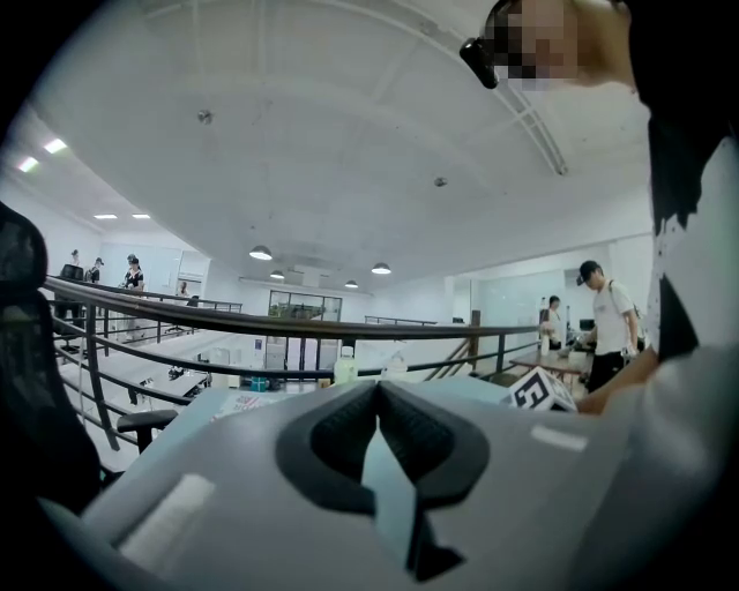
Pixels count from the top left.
* **the surface at <380, 181> depth estimate:** 10.3 feet
* **camera range to the surface at <435, 240>:** 15.2 feet
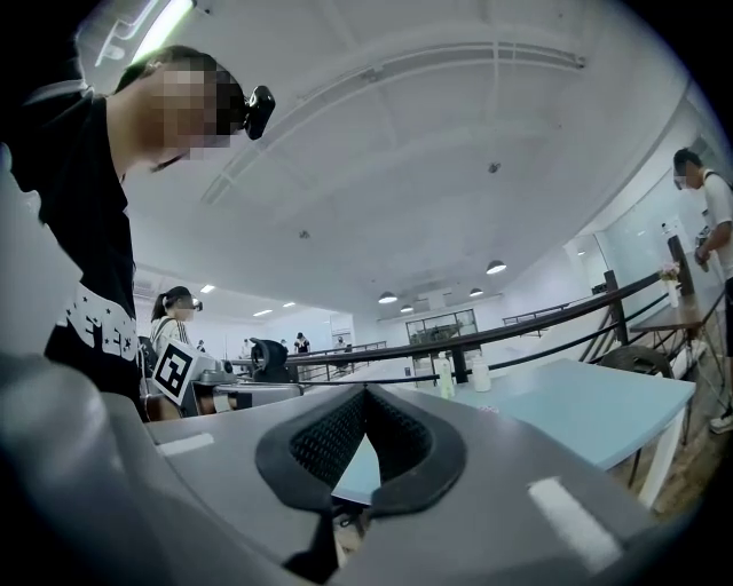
* **the surface at <384, 299> depth estimate:** 16.2 feet
* **camera range to the surface at <406, 173>:** 8.5 feet
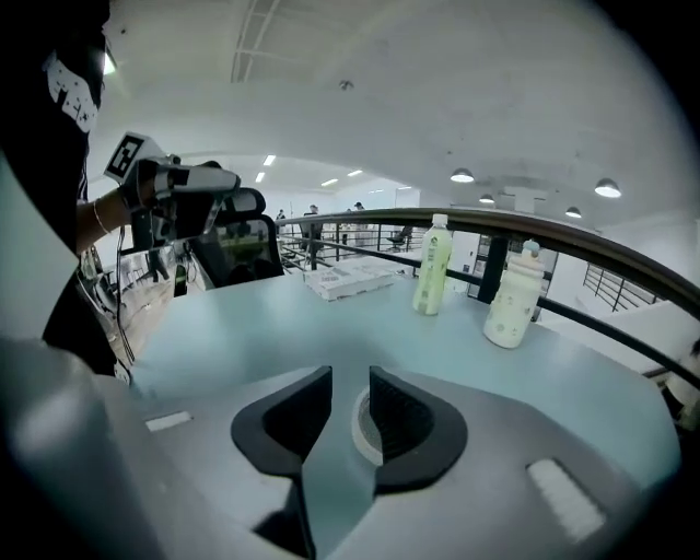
* **the surface at <287, 341> depth estimate:** 0.9 feet
* **camera range to the surface at <278, 154>:** 8.3 feet
